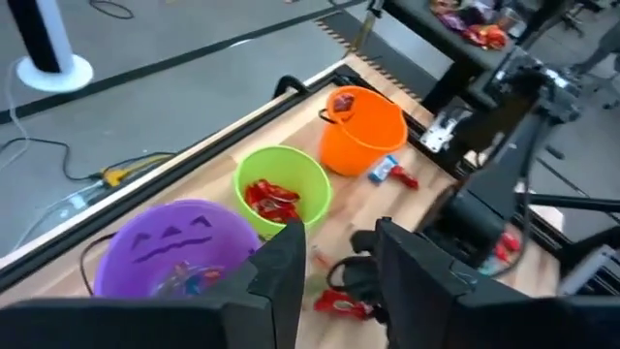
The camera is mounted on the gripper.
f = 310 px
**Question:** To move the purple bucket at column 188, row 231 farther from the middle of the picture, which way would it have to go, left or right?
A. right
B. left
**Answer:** B

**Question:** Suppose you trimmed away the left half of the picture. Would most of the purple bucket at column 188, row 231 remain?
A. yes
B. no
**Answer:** B

